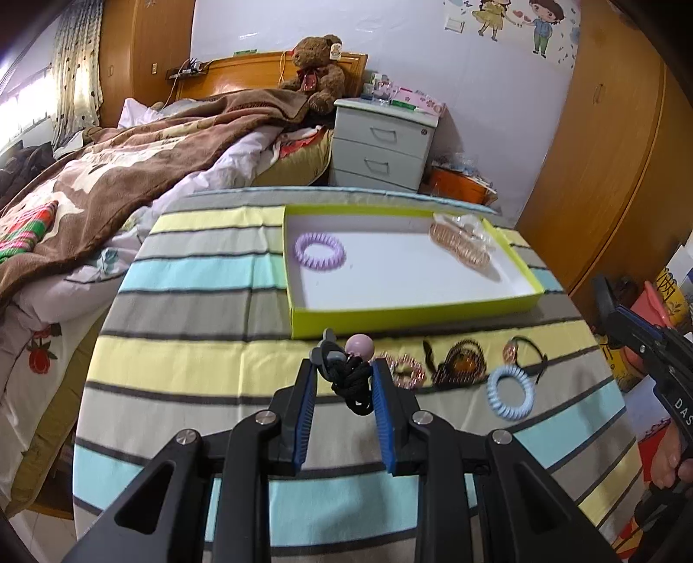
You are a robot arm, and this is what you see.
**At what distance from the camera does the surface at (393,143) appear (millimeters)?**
approx. 880 mm

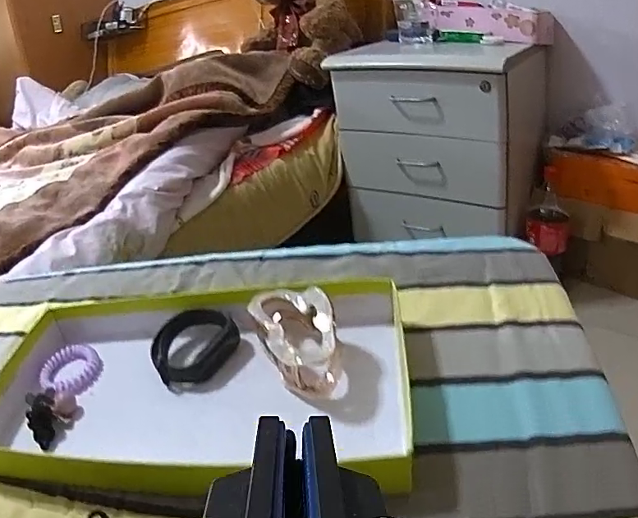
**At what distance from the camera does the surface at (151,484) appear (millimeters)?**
approx. 236 mm

